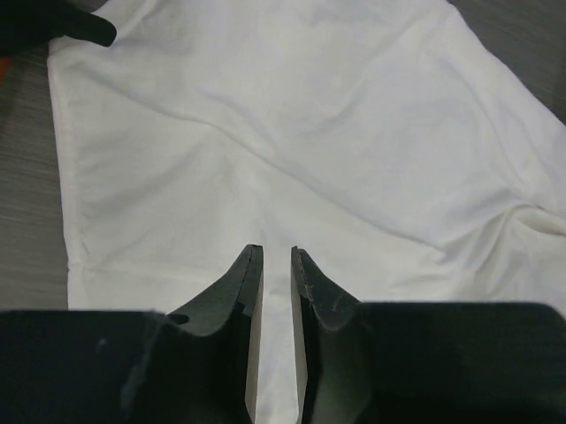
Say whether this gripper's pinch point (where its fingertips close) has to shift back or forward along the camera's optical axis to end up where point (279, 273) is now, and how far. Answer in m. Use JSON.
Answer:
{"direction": "forward", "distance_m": 0.172}

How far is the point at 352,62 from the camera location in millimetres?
348

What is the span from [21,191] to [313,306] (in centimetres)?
27.0

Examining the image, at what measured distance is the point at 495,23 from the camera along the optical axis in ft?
1.367

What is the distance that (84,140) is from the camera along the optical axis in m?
0.270

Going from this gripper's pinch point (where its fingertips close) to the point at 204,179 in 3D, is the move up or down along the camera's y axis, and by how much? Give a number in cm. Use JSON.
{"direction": "up", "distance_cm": 4.8}

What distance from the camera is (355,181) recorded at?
1.139ft

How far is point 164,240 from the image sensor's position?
288 millimetres

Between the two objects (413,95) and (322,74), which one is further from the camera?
(413,95)

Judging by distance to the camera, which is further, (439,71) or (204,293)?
(439,71)

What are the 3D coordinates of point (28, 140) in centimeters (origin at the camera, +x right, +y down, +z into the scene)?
(-19.2, -5.5, 25.9)

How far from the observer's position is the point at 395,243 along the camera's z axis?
362mm

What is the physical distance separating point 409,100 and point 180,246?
27.7 cm

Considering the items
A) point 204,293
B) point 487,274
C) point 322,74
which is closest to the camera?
point 204,293

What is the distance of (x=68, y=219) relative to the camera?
0.266 m

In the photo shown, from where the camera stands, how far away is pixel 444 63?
0.386 meters

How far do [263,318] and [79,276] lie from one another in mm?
156

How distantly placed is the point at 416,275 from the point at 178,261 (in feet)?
0.803

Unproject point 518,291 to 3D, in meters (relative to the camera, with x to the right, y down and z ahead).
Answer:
(0.288, 0.095, 0.421)

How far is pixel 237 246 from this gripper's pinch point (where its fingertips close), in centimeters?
16.3

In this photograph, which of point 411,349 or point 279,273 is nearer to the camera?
point 411,349

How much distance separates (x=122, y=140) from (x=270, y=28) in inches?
6.60

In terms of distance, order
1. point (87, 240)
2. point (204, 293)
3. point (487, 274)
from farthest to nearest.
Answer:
point (487, 274) > point (87, 240) > point (204, 293)

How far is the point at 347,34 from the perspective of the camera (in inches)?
13.63

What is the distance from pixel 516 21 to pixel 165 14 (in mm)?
419

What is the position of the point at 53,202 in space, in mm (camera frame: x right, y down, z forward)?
(-176, -9, 263)

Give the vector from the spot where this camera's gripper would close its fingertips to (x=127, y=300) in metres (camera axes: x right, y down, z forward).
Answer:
(-0.123, 0.052, 0.129)
